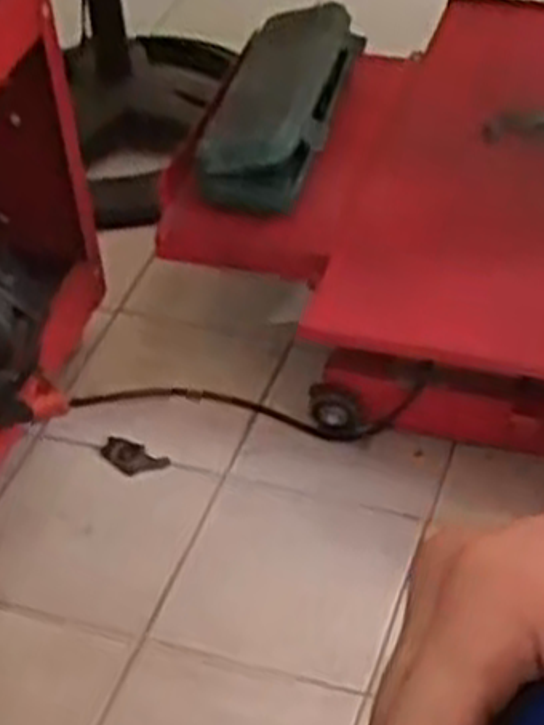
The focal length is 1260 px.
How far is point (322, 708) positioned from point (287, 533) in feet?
0.636

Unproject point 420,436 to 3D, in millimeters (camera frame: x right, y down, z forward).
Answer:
(145, 72, 1233)

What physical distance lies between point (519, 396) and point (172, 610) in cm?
35.7

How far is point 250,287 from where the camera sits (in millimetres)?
1347

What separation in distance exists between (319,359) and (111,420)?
8.70 inches

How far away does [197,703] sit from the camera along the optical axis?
103.4 centimetres

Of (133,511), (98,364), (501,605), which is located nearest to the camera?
(501,605)

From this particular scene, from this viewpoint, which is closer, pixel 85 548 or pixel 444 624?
pixel 444 624

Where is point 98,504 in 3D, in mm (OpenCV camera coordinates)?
(-168, 138, 1216)

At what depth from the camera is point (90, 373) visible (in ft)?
4.711

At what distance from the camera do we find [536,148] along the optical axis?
1258mm

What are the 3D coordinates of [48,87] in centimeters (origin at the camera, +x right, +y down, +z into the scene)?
(-20.3, -24.8, 119.5)

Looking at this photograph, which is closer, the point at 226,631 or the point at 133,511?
the point at 226,631

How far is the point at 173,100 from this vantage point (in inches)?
66.48

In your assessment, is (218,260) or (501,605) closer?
(501,605)

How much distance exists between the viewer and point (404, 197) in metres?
1.186

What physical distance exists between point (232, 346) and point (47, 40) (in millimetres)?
383

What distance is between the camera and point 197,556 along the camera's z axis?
1152mm

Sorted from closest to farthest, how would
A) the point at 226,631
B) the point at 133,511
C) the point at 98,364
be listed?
the point at 226,631 < the point at 133,511 < the point at 98,364

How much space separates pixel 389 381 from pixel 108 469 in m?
0.290

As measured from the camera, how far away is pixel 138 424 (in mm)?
1293

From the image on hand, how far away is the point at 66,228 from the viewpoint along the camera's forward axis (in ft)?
4.321

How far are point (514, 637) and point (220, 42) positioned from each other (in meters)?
1.568
